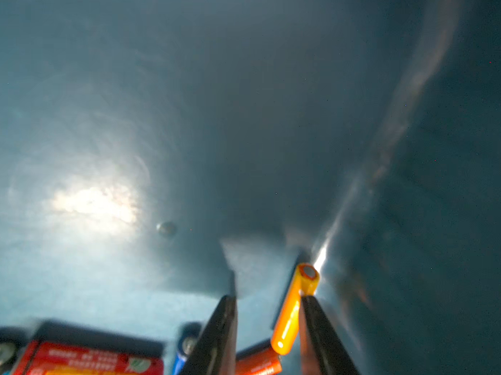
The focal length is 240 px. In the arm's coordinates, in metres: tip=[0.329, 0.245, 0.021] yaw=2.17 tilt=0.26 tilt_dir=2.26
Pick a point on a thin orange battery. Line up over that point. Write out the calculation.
Thin orange battery: pixel (291, 312)
Going straight down, the gripper lands at: (259, 291)
Offset right in the image: about 0.012 m
Offset up in the image: about -0.007 m
Image right, in the arm's axes = (cos(yaw), sin(yaw)) = (cos(2.17), sin(2.17)) = (-0.564, 0.826)
Image up, in the arm's axes = (-sin(yaw), cos(yaw)) = (-0.826, -0.564)
Move = offset right * image right + offset up * image up = 0.012 * (-0.564, 0.826) + (-0.007) * (-0.826, -0.564) = (-0.001, 0.014) m
Goal = tip + move = (0.329, 0.245) + (-0.001, 0.014) = (0.328, 0.259) m
Distance to move = sqrt((-0.001)^2 + 0.014^2) = 0.014 m
Lined up before the move (within 0.02 m)? 0.014 < 0.02, so yes
